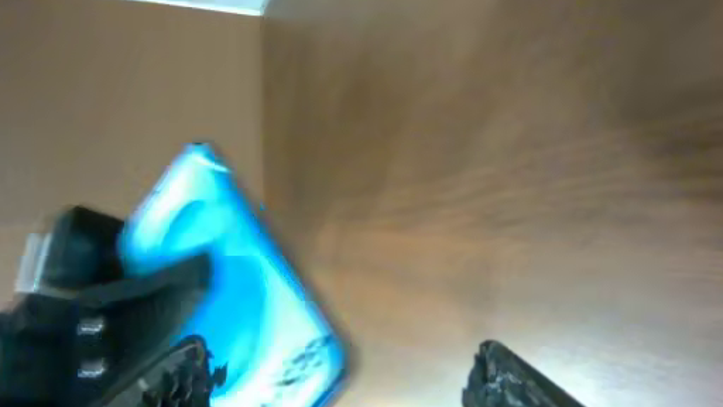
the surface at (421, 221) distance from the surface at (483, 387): 26.2cm
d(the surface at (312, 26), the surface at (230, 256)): 48.1cm
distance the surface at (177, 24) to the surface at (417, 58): 64.1cm
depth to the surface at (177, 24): 82.1cm
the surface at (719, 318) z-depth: 16.8cm
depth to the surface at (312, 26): 58.5cm
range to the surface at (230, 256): 17.5cm
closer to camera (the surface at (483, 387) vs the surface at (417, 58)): the surface at (483, 387)
